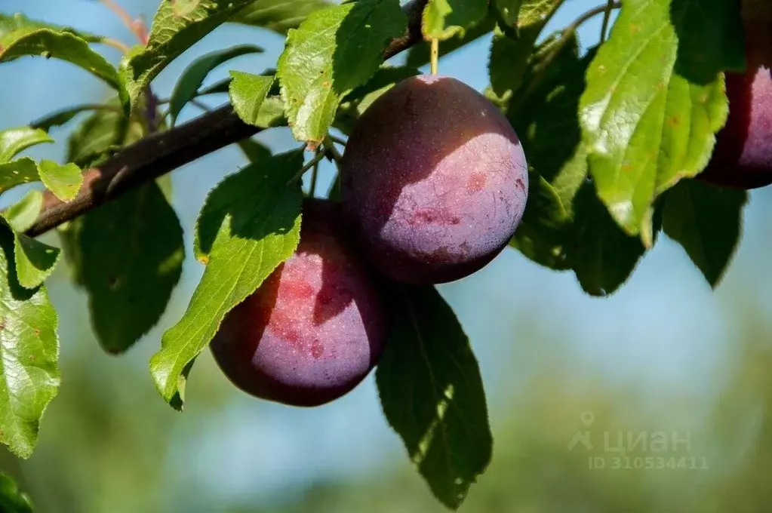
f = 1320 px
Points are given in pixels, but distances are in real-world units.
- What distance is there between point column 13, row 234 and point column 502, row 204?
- The distance from point column 13, row 234 to point column 502, row 204 is 4.6 inches.
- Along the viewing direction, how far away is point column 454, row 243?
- The distance between the lens and point column 454, row 243 is 11.7 inches.
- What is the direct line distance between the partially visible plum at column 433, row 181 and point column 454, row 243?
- The direct distance between the partially visible plum at column 433, row 181 and point column 454, row 243 works out to 0.6 inches.
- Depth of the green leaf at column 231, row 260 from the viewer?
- The green leaf at column 231, row 260 has a depth from the camera of 11.6 inches.
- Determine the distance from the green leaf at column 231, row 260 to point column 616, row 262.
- The distance of the green leaf at column 231, row 260 from point column 616, row 262 is about 4.3 inches.
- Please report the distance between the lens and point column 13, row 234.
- In this image, the depth of point column 13, row 234 is roughly 12.4 inches.
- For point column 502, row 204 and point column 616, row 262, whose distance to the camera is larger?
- Between point column 616, row 262 and point column 502, row 204, the one that lies farther from the camera is point column 616, row 262.
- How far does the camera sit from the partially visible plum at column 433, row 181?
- The partially visible plum at column 433, row 181 has a depth from the camera of 11.6 inches.
